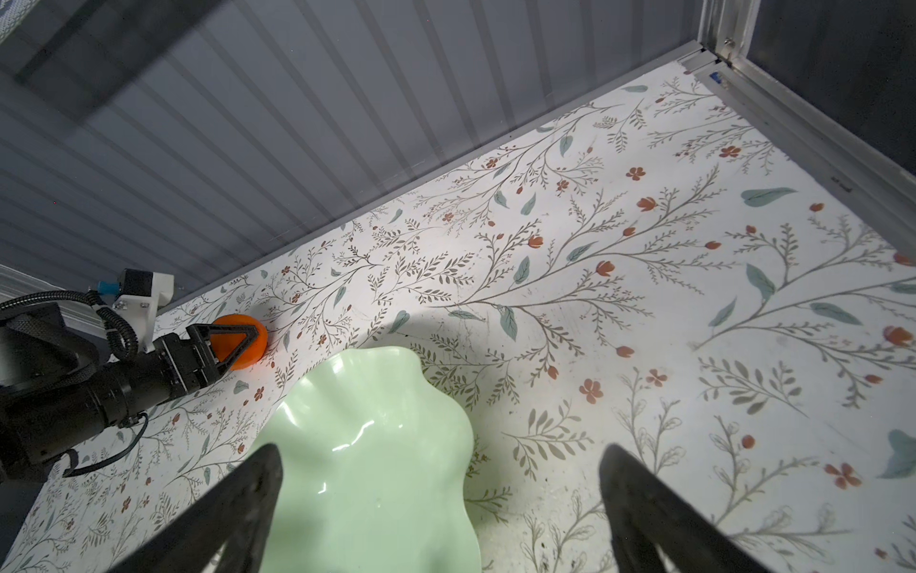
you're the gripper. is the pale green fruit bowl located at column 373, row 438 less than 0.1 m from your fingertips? no
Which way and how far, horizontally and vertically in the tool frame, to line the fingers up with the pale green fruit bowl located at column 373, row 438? left by 0.063 m; down by 0.180 m
